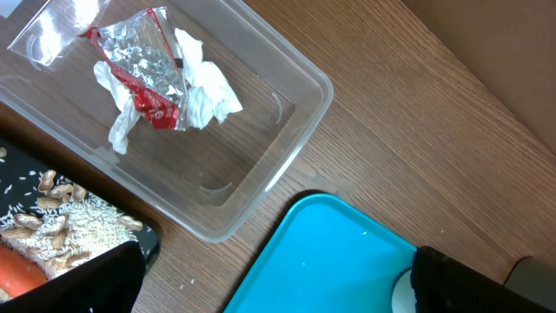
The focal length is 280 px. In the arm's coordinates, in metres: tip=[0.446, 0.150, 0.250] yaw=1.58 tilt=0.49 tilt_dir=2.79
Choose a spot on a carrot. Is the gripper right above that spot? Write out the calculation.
Carrot: pixel (22, 275)
Spot straight below the gripper: (239, 185)
Error right in the image ≈ -0.220 m
Error up in the image ≈ -0.087 m
Image right, in the arm's axes = (cos(yaw), sin(yaw)) = (cos(1.58), sin(1.58)) = (-0.009, 1.000)
Image up, in the arm's axes = (-sin(yaw), cos(yaw)) = (-1.000, -0.009)
Move = error right · image right + error up · image up = -0.220 · (-0.009, 1.000) + (-0.087) · (-1.000, -0.009) = (0.089, -0.219) m
Goal = tip + move = (0.446, 0.150) + (0.089, -0.219) = (0.535, -0.069) m
Distance to move = √(0.089² + (-0.219)²) = 0.236 m
Lined up (within 0.02 m)? 0.236 ≥ 0.02, so no
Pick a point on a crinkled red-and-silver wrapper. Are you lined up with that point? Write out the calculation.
Crinkled red-and-silver wrapper: pixel (135, 43)
Spot straight below the gripper: (239, 185)
Error right in the image ≈ -0.104 m
Error up in the image ≈ 0.144 m
Image right, in the arm's axes = (cos(yaw), sin(yaw)) = (cos(1.58), sin(1.58)) = (-0.009, 1.000)
Image up, in the arm's axes = (-sin(yaw), cos(yaw)) = (-1.000, -0.009)
Move = error right · image right + error up · image up = -0.104 · (-0.009, 1.000) + 0.144 · (-1.000, -0.009) = (-0.143, -0.105) m
Goal = tip + move = (0.446, 0.150) + (-0.143, -0.105) = (0.303, 0.045) m
Distance to move = √((-0.143)² + (-0.105)²) = 0.177 m
Lined up (within 0.02 m)? 0.177 ≥ 0.02, so no
